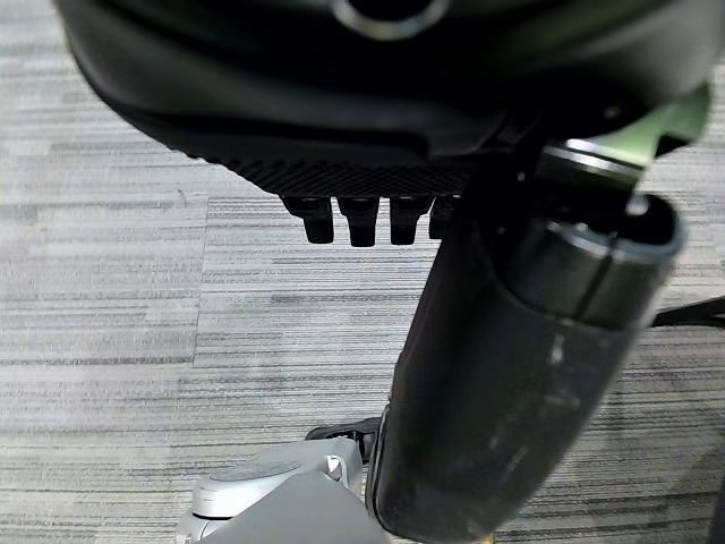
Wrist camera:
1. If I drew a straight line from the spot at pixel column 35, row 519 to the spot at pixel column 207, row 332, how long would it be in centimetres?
I'd say 37.4 cm.
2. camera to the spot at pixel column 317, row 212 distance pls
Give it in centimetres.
Close to 13.2 cm.
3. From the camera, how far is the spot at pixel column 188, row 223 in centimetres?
About 63.5 cm.
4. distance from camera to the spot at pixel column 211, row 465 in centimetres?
About 54.2 cm from the camera.
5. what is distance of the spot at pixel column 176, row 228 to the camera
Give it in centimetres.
It's about 63.2 cm away.
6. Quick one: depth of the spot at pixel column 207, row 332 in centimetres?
It's 58.9 cm away.
